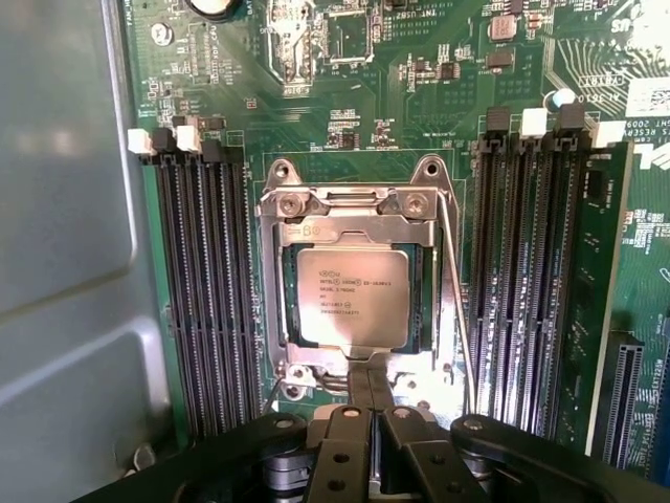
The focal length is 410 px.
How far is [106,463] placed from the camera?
169 millimetres

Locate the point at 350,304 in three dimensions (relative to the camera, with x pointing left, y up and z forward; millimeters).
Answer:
(-6, -18, 158)

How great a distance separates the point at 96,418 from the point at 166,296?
55mm

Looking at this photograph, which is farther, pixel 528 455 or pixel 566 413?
pixel 566 413

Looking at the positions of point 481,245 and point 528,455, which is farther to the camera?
point 481,245

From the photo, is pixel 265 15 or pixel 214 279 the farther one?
pixel 214 279

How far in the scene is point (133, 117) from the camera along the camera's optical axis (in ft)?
0.552

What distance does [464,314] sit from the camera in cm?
15.5

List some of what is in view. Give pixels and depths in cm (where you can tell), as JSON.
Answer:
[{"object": "thin wire lever", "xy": [459, 305]}, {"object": "green motherboard", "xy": [313, 114], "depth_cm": 15.3}, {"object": "cpu", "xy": [354, 296], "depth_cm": 15.7}, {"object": "socket", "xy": [351, 202], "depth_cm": 15.1}]

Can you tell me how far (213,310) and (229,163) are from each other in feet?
0.214

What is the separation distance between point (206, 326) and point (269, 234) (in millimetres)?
53

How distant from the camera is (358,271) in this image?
15.4cm

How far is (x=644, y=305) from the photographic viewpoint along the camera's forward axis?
14.3 centimetres

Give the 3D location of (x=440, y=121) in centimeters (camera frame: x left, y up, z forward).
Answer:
(-3.7, 4.7, 14.4)

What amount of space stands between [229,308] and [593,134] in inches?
5.82

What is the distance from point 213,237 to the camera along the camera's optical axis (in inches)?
6.69

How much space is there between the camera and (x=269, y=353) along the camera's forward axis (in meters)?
0.179

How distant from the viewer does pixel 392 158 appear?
150mm
